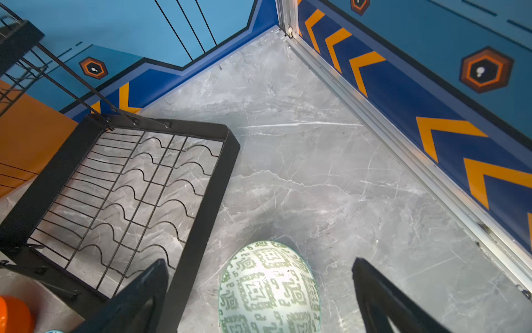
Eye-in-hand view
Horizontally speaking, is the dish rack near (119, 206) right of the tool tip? no
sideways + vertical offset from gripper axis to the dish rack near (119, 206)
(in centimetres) left by 29.0 cm, down by 15.5 cm
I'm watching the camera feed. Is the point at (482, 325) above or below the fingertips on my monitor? below
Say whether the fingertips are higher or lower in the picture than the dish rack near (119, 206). lower
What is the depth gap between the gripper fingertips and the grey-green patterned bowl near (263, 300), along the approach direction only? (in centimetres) 7.3 cm
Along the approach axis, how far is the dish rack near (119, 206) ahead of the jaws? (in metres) 0.237 m
